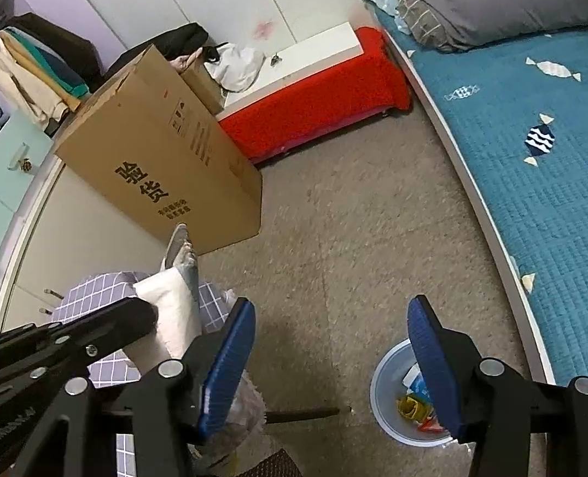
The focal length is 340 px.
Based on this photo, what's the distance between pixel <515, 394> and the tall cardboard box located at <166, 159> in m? 1.18
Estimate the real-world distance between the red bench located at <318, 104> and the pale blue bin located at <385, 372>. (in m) 1.06
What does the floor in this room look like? Brown and speckled
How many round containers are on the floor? One
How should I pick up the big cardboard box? With two hands, supporting the bottom
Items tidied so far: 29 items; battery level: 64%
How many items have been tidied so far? So far, 29 items have been tidied.
